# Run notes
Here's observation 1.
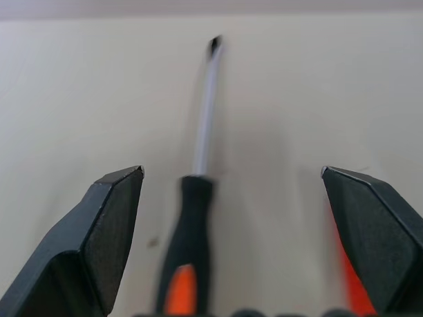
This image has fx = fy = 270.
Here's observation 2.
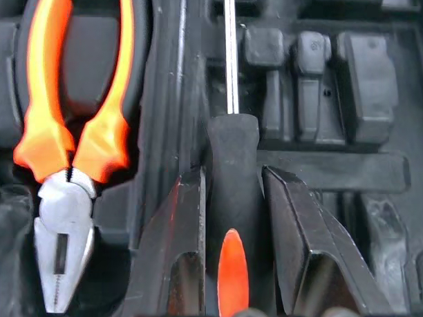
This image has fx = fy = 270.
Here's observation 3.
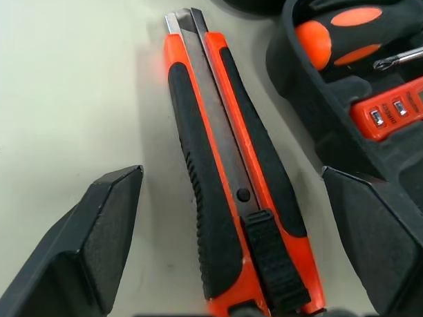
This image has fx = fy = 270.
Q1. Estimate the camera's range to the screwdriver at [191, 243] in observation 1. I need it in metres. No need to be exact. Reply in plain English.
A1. Looks like 0.10 meters.

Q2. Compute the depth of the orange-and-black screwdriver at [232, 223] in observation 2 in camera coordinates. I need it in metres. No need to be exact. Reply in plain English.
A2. Around 0.08 meters.

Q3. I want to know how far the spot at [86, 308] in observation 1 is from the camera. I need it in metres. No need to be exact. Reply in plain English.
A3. The depth is 0.06 meters.

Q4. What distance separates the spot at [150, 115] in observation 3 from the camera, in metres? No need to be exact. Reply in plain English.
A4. 0.11 meters, roughly.

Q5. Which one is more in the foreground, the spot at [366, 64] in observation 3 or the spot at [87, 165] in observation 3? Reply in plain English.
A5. Looks like the spot at [87, 165] in observation 3.

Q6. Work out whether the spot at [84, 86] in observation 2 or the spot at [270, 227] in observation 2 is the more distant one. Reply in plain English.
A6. The spot at [84, 86] in observation 2 lies farther out.

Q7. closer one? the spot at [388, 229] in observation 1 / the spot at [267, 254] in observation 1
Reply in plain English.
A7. The spot at [388, 229] in observation 1 is closer to the camera.

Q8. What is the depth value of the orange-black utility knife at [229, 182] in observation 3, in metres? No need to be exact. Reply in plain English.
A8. The camera is 0.10 meters from the orange-black utility knife at [229, 182] in observation 3.

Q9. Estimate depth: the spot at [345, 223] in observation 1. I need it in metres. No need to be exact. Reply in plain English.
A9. 0.08 meters from the camera.

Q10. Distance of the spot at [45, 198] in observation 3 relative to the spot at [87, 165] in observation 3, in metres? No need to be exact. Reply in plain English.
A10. 0.02 meters or so.

